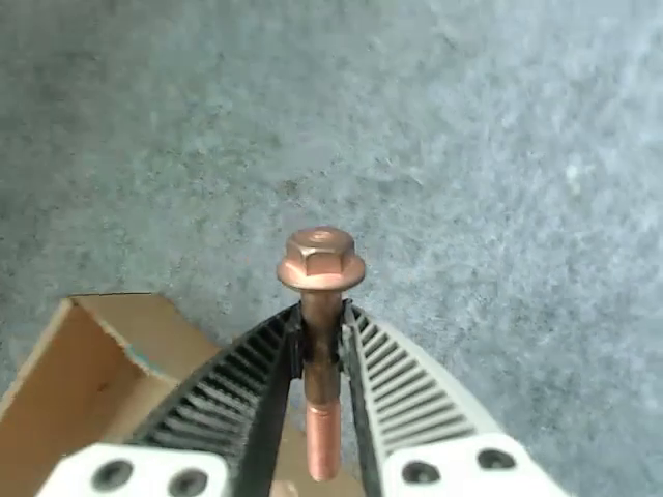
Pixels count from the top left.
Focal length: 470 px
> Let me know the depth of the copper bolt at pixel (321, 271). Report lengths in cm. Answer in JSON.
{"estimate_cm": 10.6}
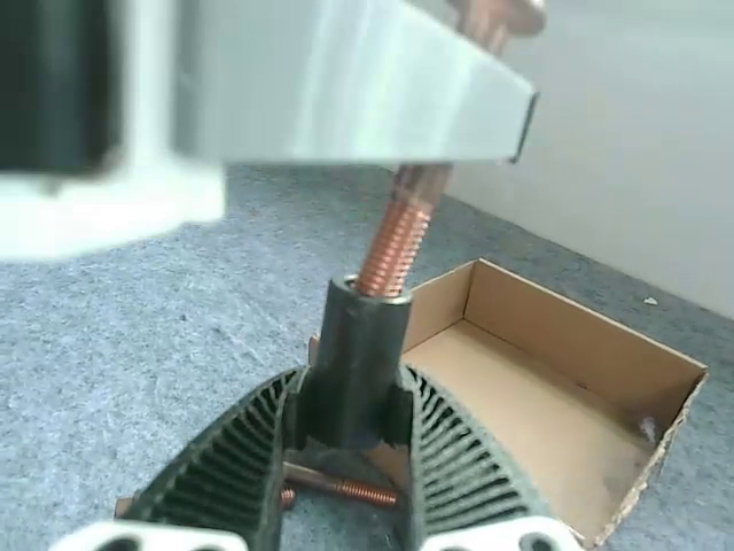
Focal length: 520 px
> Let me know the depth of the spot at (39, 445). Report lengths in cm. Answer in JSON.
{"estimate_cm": 25.6}
